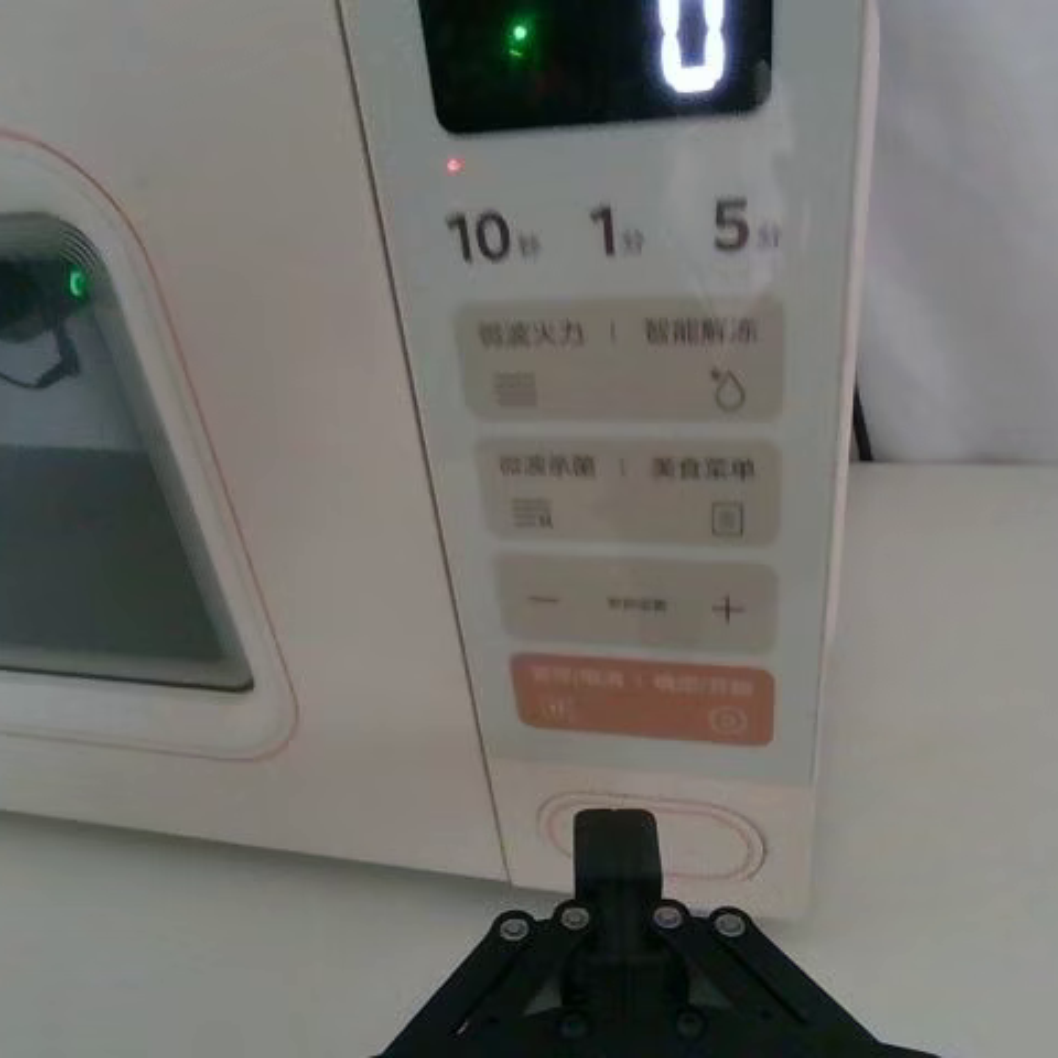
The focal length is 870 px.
Quick one: depth of the button at <563, 600>?
=> 184 mm
how long is the button at <563, 600> actually, not in the image
=> 57 mm
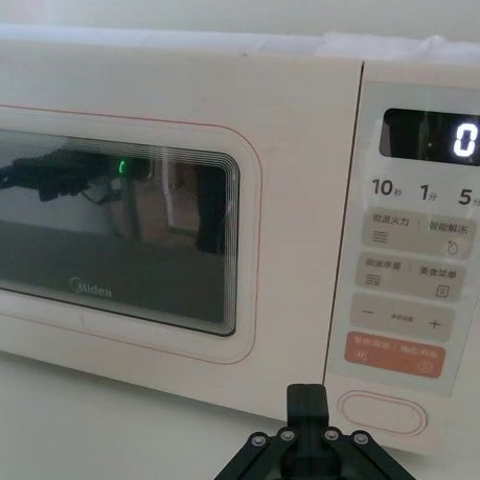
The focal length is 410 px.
Quick one: depth of the button at <386, 413>?
=> 268 mm
